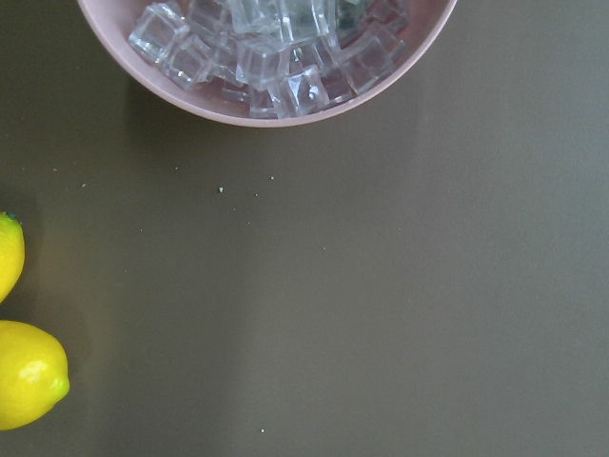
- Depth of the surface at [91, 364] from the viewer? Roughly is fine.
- Around 13 inches
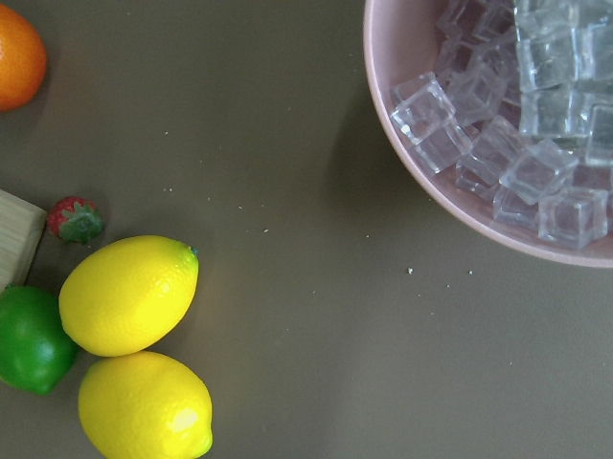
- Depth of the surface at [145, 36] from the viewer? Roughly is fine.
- Around 12 inches
